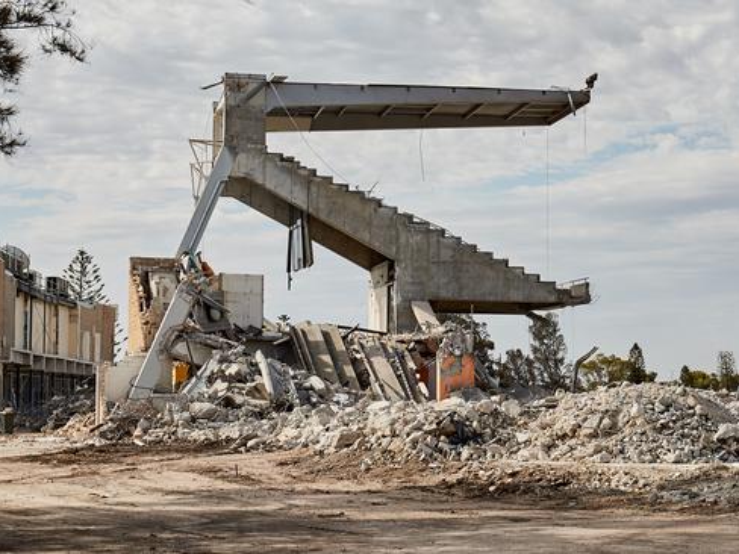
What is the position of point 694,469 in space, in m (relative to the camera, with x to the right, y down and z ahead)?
(4.93, 2.93, 20.88)

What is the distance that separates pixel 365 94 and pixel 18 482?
27790mm

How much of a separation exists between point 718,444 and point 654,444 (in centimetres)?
108

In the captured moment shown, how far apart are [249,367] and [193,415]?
3.99m

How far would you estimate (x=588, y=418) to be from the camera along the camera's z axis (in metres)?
25.9

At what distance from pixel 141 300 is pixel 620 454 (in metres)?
26.1

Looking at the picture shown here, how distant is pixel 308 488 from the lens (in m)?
23.4

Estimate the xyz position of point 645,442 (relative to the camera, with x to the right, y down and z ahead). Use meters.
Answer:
(4.85, 2.91, 24.15)

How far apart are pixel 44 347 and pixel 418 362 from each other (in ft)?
111

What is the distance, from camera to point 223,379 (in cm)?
3941

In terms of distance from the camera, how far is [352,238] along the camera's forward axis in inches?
2024

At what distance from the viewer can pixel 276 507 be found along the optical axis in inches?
794

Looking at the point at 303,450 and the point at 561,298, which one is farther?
the point at 561,298

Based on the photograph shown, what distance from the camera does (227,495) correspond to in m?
22.2

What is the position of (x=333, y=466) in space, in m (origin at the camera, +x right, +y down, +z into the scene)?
(-0.69, 3.67, 26.65)

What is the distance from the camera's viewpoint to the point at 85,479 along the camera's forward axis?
2572 centimetres

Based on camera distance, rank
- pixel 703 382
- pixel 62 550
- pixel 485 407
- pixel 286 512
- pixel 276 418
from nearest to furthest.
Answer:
pixel 62 550 < pixel 286 512 < pixel 485 407 < pixel 276 418 < pixel 703 382

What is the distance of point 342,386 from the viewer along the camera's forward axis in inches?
1648

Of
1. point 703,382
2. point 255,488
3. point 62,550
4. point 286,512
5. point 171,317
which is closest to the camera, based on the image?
point 62,550

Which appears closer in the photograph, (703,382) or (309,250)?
(309,250)

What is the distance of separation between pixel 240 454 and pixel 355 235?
20.5m

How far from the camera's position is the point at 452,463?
25074mm

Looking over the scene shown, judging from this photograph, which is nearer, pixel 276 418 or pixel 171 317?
pixel 276 418
